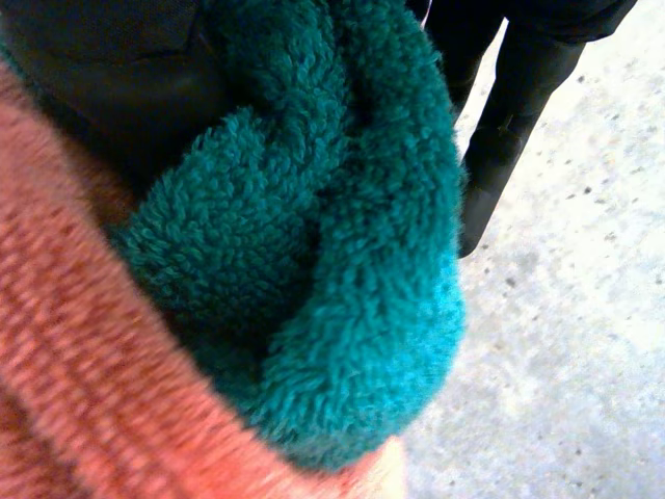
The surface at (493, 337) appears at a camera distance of 50.1 cm.
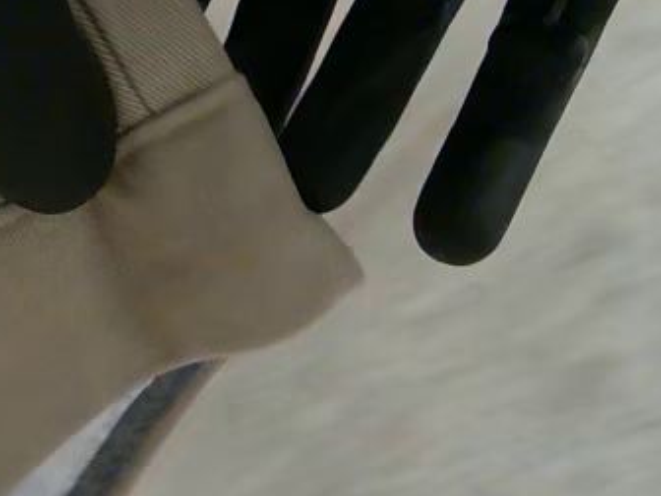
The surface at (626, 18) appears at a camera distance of 57.2 cm.
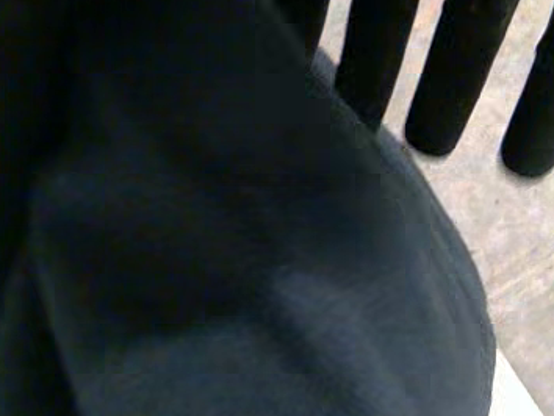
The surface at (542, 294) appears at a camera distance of 60.2 cm.
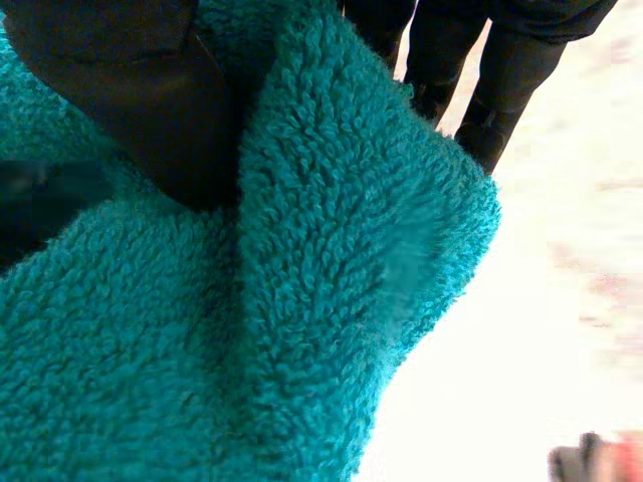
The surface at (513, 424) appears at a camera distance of 41.3 cm.
